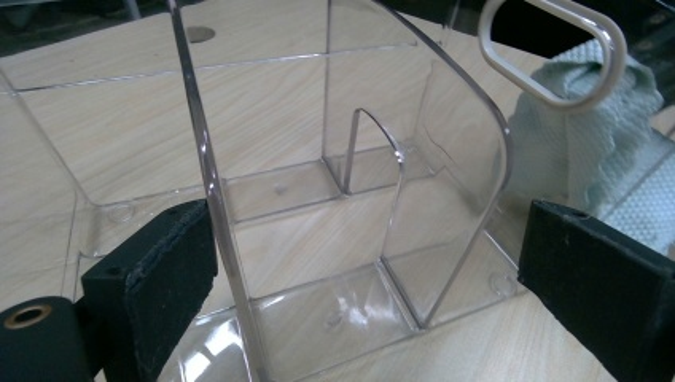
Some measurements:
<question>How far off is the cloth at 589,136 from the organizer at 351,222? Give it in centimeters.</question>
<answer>13.5 centimeters</answer>
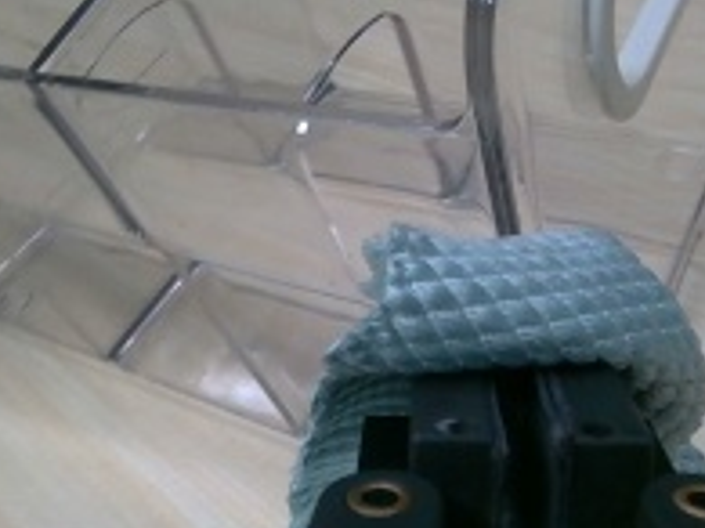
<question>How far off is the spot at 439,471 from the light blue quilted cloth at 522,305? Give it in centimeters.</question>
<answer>2.5 centimeters</answer>
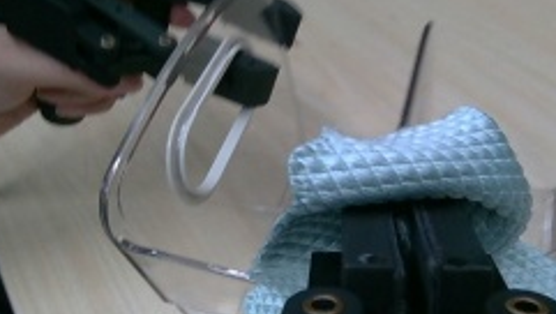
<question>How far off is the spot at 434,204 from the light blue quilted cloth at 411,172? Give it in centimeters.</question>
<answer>0.8 centimeters</answer>
